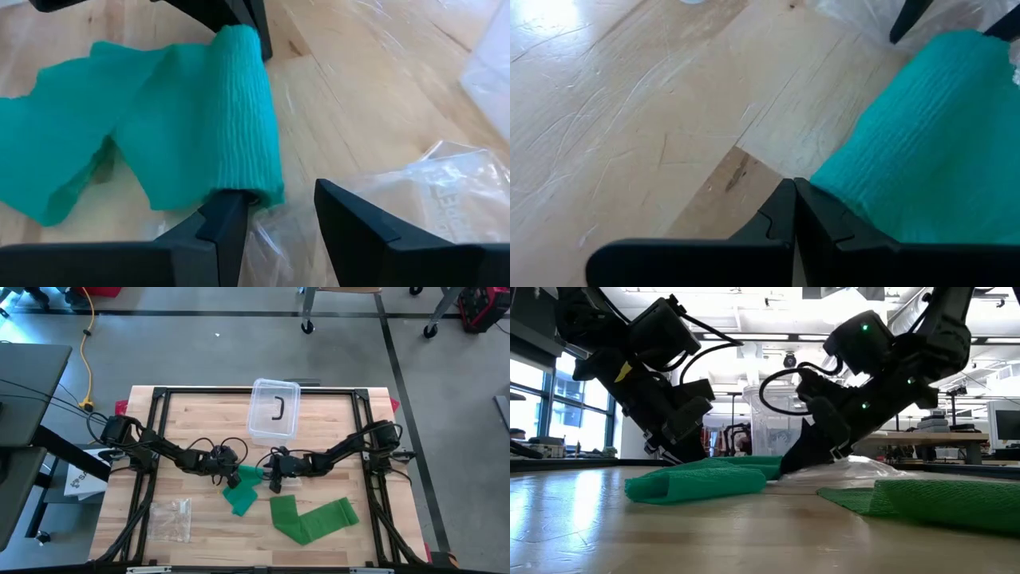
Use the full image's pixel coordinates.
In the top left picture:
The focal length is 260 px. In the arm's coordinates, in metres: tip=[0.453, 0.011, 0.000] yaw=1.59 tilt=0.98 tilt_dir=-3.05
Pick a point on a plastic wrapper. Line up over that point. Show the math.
Plastic wrapper: pixel (415, 198)
Where the gripper would land: (284, 188)
Offset right in the image ≈ 0.056 m
Offset up in the image ≈ -0.003 m
Image right, in the arm's axes = (cos(yaw), sin(yaw)) = (cos(1.59), sin(1.59)) = (-0.019, 1.000)
Image up, in the arm's axes = (-sin(yaw), cos(yaw)) = (-1.000, -0.019)
Move = offset right * image right + offset up * image up = 0.056 * (-0.019, 1.000) + (-0.003) * (-1.000, -0.019) = (0.002, 0.056) m
New position = tip + move = (0.453, 0.011) + (0.002, 0.056) = (0.455, 0.067) m
Distance to move = sqrt(0.002^2 + 0.056^2) = 0.056 m
Lined up before the move (within 0.02 m)? 0.056 >= 0.02, so no
